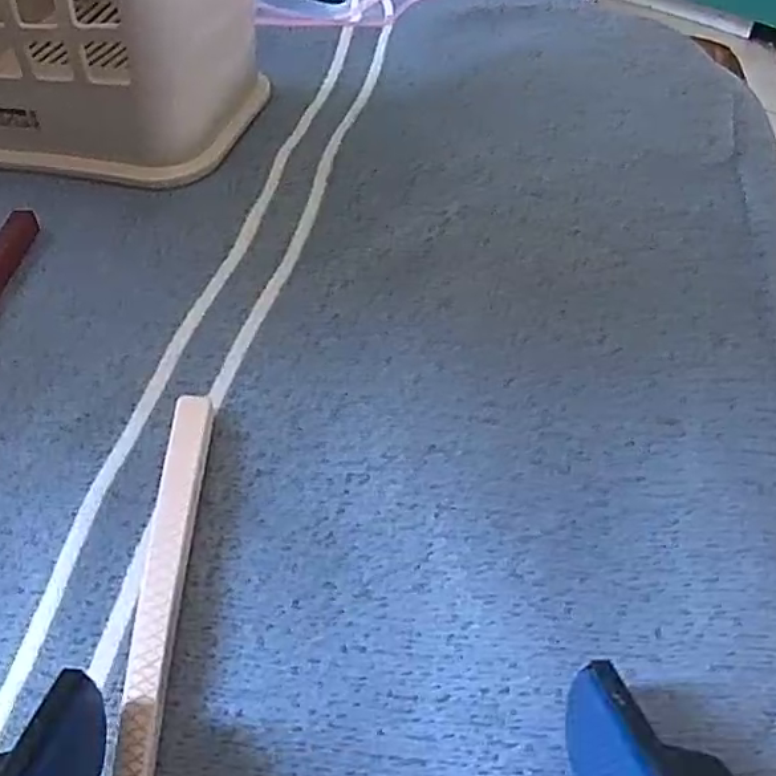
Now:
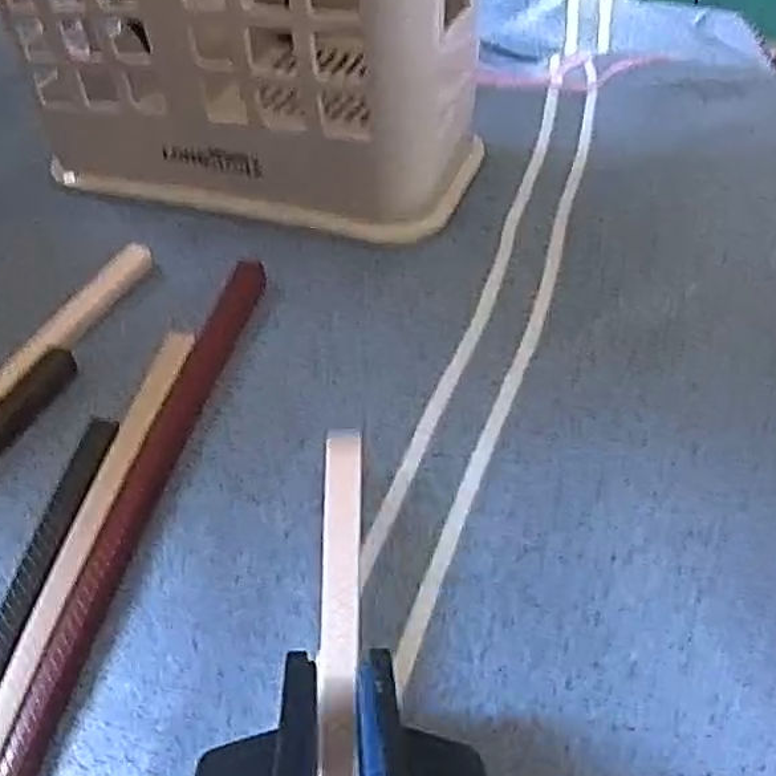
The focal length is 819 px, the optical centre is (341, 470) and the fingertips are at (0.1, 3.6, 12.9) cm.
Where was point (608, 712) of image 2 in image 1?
[337, 634]
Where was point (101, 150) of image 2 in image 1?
out of view
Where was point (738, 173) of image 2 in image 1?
[519, 95]
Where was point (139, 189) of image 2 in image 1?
out of view
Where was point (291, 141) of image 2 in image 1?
[61, 92]
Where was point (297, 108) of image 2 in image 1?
[64, 59]
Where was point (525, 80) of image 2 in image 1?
[324, 20]
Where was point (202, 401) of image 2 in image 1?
out of view
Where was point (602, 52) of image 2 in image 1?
out of view
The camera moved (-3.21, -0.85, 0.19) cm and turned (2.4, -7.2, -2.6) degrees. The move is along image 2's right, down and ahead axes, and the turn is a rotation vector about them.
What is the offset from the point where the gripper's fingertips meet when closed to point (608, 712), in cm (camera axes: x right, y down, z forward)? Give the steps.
Match in image 1: (337, 634)
Lens distortion: too large to triangulate
Estimated depth ~ 13.4 cm
Right of the camera ~ 4.7 cm
Down from the camera ~ 4.3 cm
From the fingertips = (right, down, depth) - fingertips = (4.7, 4.3, 13.4) - (0.1, 3.6, 12.9) = (4.6, 0.7, 0.5) cm
If I closed now, would that point be between the fingertips? maybe
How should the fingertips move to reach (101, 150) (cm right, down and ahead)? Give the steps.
Match in image 1: out of view, so can't triangulate
Estimated depth ~ 23.1 cm
Right of the camera ~ -7.4 cm
Down from the camera ~ -9.9 cm
From the fingertips = (right, down, depth) - fingertips = (-7.4, -9.9, 23.1) - (0.1, 3.6, 12.9) = (-7.5, -13.5, 10.2) cm
If I closed now, would that point be between the fingertips? no
